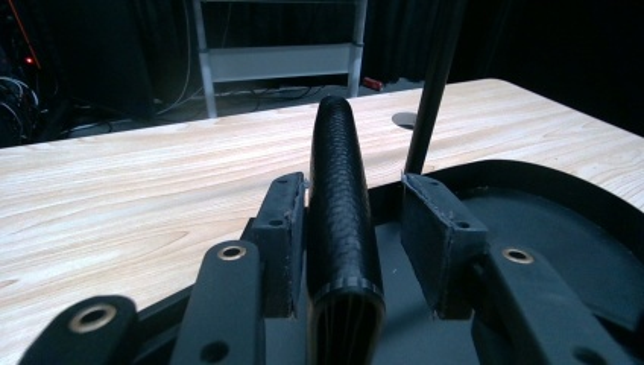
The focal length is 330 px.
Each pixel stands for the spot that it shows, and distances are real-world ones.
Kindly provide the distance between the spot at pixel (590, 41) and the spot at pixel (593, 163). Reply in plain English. Measured point to point, the spot at pixel (590, 41) and the spot at pixel (593, 163) are 36.4 inches apart.
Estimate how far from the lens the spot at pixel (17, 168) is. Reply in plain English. Judging by eye, the spot at pixel (17, 168) is 11.2 inches from the camera.
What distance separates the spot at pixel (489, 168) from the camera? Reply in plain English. Measured from the camera, the spot at pixel (489, 168) is 11.1 inches away.
